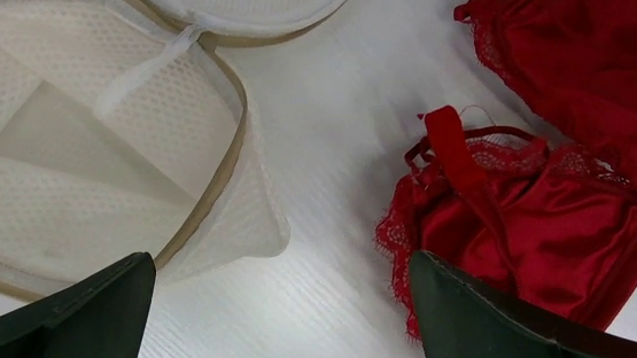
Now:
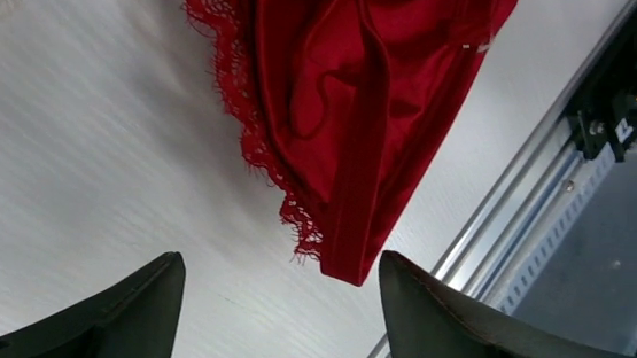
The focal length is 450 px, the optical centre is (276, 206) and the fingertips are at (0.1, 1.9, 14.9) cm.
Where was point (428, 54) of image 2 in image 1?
[587, 254]
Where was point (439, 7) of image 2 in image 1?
[597, 218]
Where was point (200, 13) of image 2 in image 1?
[385, 241]
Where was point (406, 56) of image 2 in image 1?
[566, 254]
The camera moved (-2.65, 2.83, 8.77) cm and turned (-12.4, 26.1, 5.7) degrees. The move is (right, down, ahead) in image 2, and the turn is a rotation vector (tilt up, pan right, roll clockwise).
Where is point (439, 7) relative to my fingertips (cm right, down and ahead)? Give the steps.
In image 1: (597, 218)
Lens distortion: small
Without the rotation = (597, 218) rotated by (12.4, -26.1, -5.7) degrees = (349, 107)
Parallax in y = 107 - 7 = 100 px
Pixels from centre = 107 - 206 = -99 px
Depth = (focal length * move down - pixels from centre * move ahead) / parallax = (450 * 2.83 - (-99) * 8.77) / 100 = (1273.5 - (-868.23)) / 100 = 2141.73 / 100 = 21.4 cm
Right of the camera = (x - centre x) * depth / focal length = (439 - 276) * 21.4 / 450 = 7.8 cm
Down from the camera = (y - centre y) * depth / focal length = (7 - 206) * 21.4 / 450 = -9.5 cm
From the fingertips = (right, down, depth) - fingertips = (7.8, -9.5, 21.4) - (0.1, 1.9, 14.9) = (7.7, -11.4, 6.5) cm
Would closing now pinch that exact spot? no
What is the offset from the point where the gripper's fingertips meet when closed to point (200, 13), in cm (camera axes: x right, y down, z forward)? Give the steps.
In image 1: (385, 241)
Lens distortion: small
Without the rotation = (385, 241) rotated by (12.4, -26.1, -5.7) degrees = (174, 141)
Parallax in y = 141 - 13 = 128 px
Pixels from centre = 141 - 206 = -65 px
Depth = (focal length * move down - pixels from centre * move ahead) / parallax = (450 * 2.83 - (-65) * 8.77) / 128 = (1273.5 - (-570.05)) / 128 = 1843.55 / 128 = 14.4 cm
Right of the camera = (x - centre x) * depth / focal length = (200 - 276) * 14.4 / 450 = -2.4 cm
Down from the camera = (y - centre y) * depth / focal length = (13 - 206) * 14.4 / 450 = -6.2 cm
From the fingertips = (right, down, depth) - fingertips = (-2.4, -6.2, 14.4) - (0.1, 1.9, 14.9) = (-2.5, -8.1, -0.5) cm
Would closing now pinch that exact spot? no
